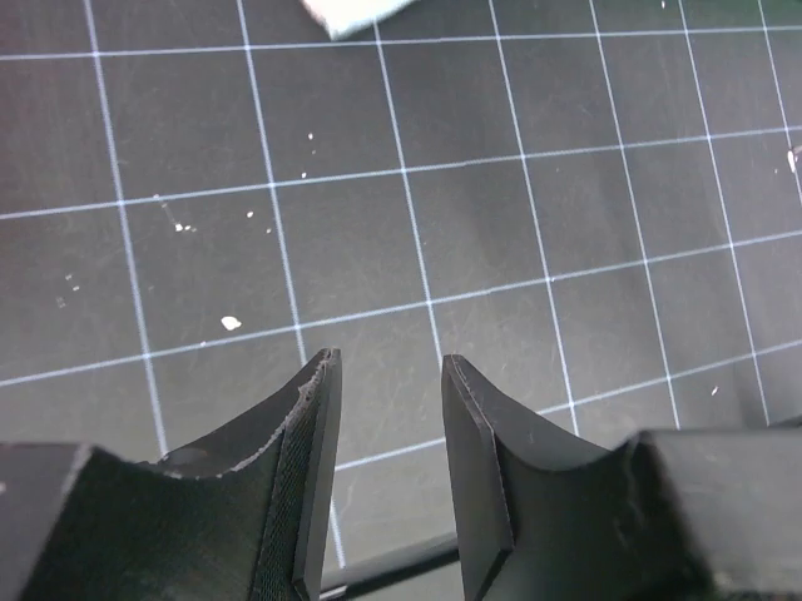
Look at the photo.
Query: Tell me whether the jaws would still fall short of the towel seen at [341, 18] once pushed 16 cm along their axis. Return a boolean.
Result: True
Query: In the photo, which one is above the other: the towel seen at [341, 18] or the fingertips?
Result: The towel seen at [341, 18]
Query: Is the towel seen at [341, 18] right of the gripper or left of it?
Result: Left
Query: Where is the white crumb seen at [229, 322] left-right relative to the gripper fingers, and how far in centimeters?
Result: 11.9 cm left
